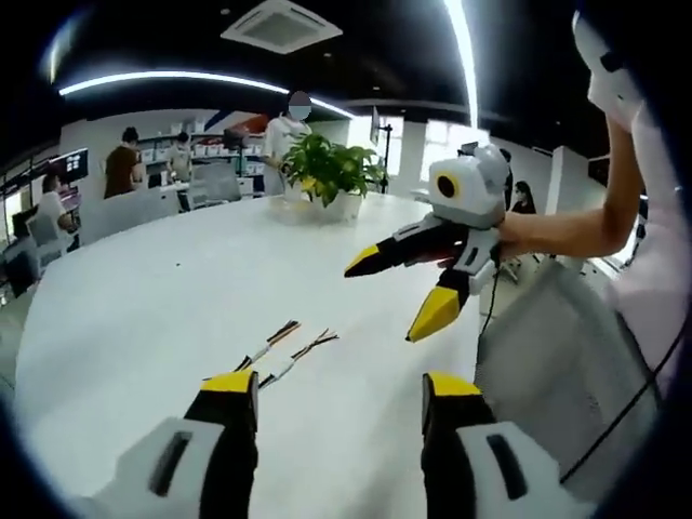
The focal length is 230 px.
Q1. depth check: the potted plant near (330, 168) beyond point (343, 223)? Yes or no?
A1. no

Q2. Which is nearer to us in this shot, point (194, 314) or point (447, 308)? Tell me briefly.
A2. The closer one is point (447, 308).

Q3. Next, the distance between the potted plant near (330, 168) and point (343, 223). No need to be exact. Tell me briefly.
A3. It comes to 22 cm.

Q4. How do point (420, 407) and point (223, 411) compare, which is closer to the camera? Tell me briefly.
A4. Going with point (223, 411).

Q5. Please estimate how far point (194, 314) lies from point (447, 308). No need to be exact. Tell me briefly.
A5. About 35 cm apart.

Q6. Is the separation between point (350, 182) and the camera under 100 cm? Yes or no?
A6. yes

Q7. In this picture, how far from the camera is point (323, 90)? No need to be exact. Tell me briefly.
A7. Roughly 432 cm from the viewpoint.

